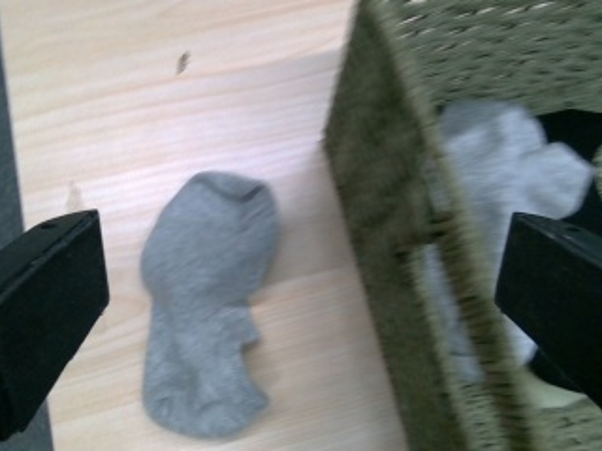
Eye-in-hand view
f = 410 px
From the camera, how far is the surface at (x=394, y=25)? No need to be exact.
Maybe 13 cm.
I want to know how far the woven green basket seen at (x=375, y=188) is from the camera. No need to be exact.
About 18 cm.
Taking 30 cm as the threshold, is the light grey sock seen at (x=497, y=160) beyond it from the camera? (yes/no)
No
How much distance separates the camera from the surface at (x=384, y=124)? No need to be exact.
Estimated at 15 cm.
What's the depth of the surface at (x=412, y=44) in this frame? No need to be exact.
18 cm from the camera.
Does the surface at (x=138, y=384) appear closer to the camera than the surface at (x=55, y=333) in this picture? (yes/no)
No
If I'm looking through this camera, how far away is the surface at (x=177, y=376)? No need to be exact.
Its depth is about 21 cm.
